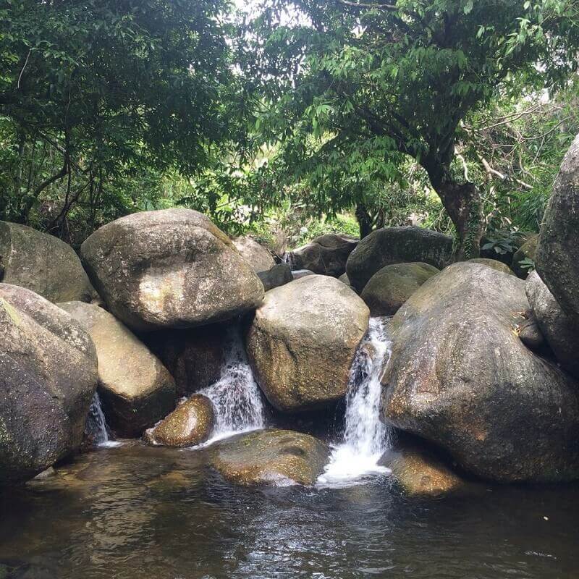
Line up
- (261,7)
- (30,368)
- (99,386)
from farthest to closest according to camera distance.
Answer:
(261,7) > (99,386) > (30,368)

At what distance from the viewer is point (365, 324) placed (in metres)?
8.70

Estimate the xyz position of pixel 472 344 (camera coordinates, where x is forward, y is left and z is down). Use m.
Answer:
(7.00, -2.27, 0.68)

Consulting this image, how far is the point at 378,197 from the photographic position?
1474cm

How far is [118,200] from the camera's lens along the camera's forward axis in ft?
44.4

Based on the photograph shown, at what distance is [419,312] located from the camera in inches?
342

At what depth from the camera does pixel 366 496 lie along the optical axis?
669cm

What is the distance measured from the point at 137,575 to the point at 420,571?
2461 millimetres

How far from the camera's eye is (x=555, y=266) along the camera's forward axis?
5547mm

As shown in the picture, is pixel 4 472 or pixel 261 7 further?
pixel 261 7

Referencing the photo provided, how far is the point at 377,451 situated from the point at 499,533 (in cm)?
245

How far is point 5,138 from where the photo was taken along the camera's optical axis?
13359 millimetres

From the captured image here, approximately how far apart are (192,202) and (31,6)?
4.76 m

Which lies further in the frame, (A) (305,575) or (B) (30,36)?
(B) (30,36)

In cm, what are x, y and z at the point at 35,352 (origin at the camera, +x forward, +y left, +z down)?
(617, 277, 69)

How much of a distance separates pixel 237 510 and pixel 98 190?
9369 millimetres

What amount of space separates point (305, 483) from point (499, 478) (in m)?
2.35

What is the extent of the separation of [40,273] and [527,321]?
7.89 m

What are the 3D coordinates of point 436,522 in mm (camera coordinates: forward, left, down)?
(5965, -1555, 2457)

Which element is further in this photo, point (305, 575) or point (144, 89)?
point (144, 89)

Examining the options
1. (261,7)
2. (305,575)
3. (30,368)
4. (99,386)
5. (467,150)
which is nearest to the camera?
(305,575)

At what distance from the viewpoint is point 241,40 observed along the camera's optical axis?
11.4 meters

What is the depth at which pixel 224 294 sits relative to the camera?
29.1 feet
